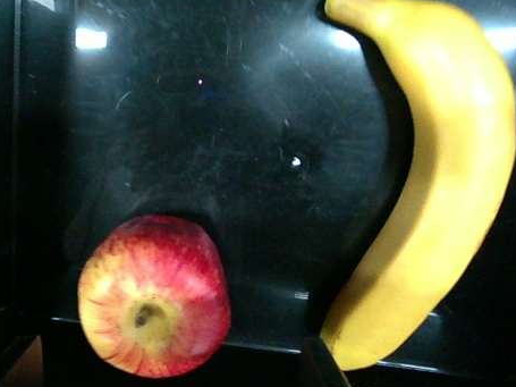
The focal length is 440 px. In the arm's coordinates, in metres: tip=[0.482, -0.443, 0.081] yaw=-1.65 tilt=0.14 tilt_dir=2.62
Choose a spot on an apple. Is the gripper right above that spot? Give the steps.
Apple: at (155, 295)
Going straight down, the gripper lands at: (177, 332)
Error right in the picture ≈ -0.008 m
Error up in the picture ≈ 0.016 m
Picture right, in the arm's axes = (cos(yaw), sin(yaw)) = (cos(-1.65), sin(-1.65)) = (-0.079, -0.997)
Picture up, in the arm's axes = (-sin(yaw), cos(yaw)) = (0.997, -0.079)
Move = error right · picture right + error up · picture up = -0.008 · (-0.079, -0.997) + 0.016 · (0.997, -0.079) = (0.017, 0.007) m
Target = tip + move = (0.482, -0.443) + (0.017, 0.007) = (0.499, -0.436) m
Length of the move = √(0.017² + 0.007²) = 0.018 m
Lined up (within 0.02 m)? 0.018 < 0.02, so yes
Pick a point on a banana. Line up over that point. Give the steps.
Banana: at (432, 168)
Going straight down, the gripper lands at: (177, 332)
Error right in the picture ≈ 0.112 m
Error up in the picture ≈ 0.064 m
Picture right, in the arm's axes = (cos(yaw), sin(yaw)) = (cos(-1.65), sin(-1.65)) = (-0.079, -0.997)
Picture up, in the arm's axes = (-sin(yaw), cos(yaw)) = (0.997, -0.079)
Move = error right · picture right + error up · picture up = 0.112 · (-0.079, -0.997) + 0.064 · (0.997, -0.079) = (0.055, -0.117) m
Target = tip + move = (0.482, -0.443) + (0.055, -0.117) = (0.537, -0.560) m
Length of the move = √(0.055² + (-0.117)²) = 0.129 m
Already lined up (within 0.02 m)? 0.129 ≥ 0.02, so no
